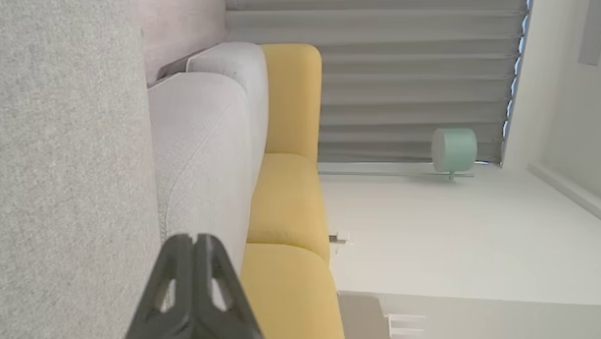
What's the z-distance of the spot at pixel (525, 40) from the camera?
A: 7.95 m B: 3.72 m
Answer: B
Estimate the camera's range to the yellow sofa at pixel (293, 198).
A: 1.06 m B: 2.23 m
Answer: B
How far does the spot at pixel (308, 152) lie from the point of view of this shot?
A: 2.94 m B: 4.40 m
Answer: A
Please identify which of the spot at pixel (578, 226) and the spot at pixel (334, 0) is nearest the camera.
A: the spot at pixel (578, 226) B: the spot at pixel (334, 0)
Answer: A
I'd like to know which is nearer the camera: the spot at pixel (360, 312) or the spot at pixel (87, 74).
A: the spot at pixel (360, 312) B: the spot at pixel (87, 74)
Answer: B
